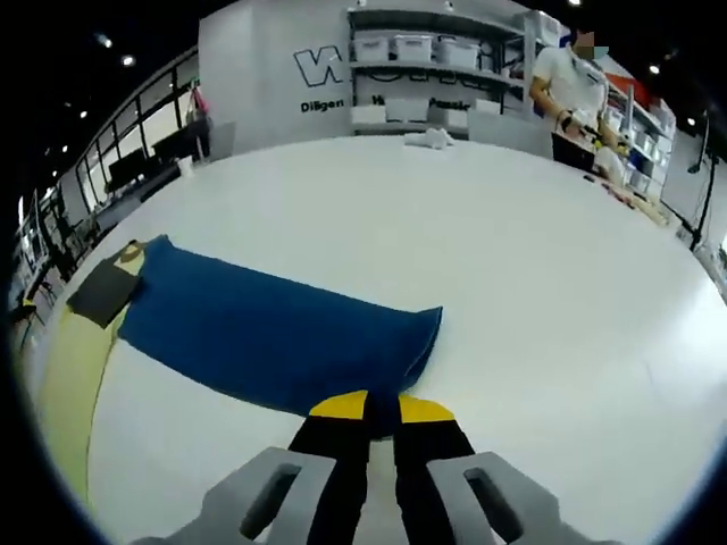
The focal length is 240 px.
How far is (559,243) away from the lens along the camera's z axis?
0.775ft

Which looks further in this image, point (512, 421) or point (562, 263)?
point (562, 263)

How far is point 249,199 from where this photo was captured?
351 mm

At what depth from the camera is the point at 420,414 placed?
0.082 metres

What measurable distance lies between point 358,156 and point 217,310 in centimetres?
49.6

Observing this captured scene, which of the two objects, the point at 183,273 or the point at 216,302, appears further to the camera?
the point at 183,273

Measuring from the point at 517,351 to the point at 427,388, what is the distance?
6.9cm

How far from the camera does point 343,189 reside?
34.7cm

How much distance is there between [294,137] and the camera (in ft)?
6.871

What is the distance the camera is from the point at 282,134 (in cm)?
205.4

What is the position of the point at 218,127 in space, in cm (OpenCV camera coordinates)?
(-157.9, -155.8, 162.1)

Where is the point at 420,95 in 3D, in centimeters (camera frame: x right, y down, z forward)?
(43.1, -186.7, 182.1)

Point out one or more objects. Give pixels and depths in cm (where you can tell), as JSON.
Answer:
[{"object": "long blue sleeve", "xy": [261, 329], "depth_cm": 15.4}, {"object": "person", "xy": [579, 91]}]

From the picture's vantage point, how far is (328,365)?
135mm

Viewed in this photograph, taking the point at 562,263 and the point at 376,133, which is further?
the point at 376,133

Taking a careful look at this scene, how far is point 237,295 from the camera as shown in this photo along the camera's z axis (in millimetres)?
179

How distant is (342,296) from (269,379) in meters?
0.080

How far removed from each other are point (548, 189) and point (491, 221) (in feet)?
0.977
